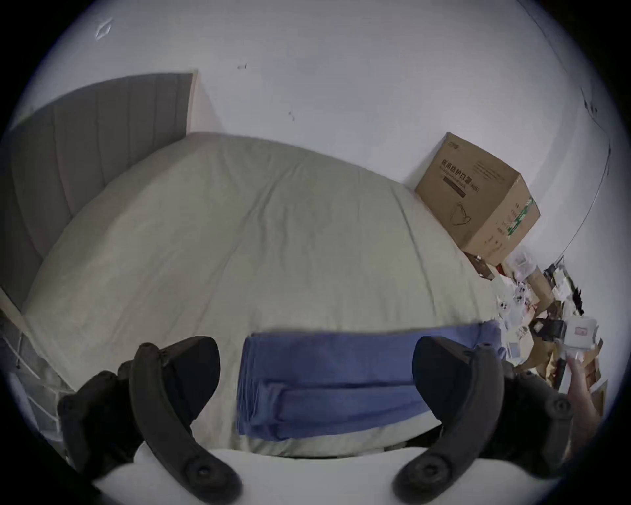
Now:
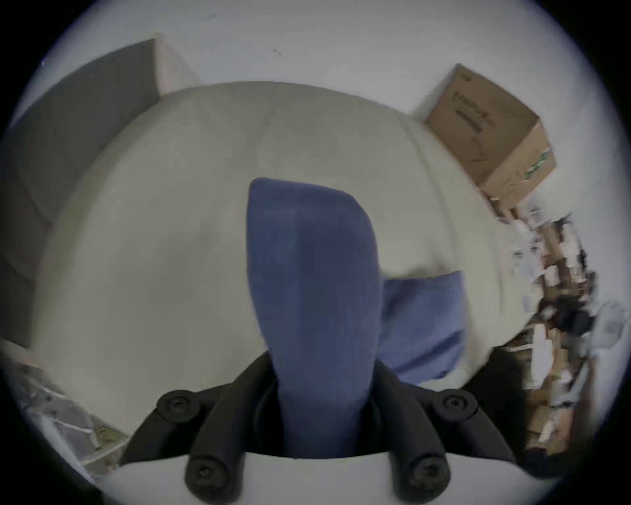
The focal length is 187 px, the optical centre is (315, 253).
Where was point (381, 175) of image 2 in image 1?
[364, 239]
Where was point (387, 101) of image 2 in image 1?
[382, 170]
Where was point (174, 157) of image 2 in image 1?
[197, 199]
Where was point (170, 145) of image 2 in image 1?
[194, 188]
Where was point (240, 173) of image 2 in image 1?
[250, 226]
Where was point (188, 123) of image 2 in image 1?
[211, 171]
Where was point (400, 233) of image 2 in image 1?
[374, 288]
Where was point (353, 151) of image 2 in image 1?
[344, 217]
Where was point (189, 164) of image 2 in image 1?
[209, 209]
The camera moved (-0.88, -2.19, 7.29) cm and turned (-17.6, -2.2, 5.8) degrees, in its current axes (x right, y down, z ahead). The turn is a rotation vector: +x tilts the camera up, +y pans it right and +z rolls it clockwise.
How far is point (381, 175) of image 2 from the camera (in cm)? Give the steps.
Same point in image 1: (364, 239)
Lens distortion: too large to triangulate
Depth ≈ 38.5 cm
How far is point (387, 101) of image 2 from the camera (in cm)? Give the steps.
Same point in image 1: (382, 170)
Lens distortion: too large to triangulate
Depth ≈ 76.1 cm
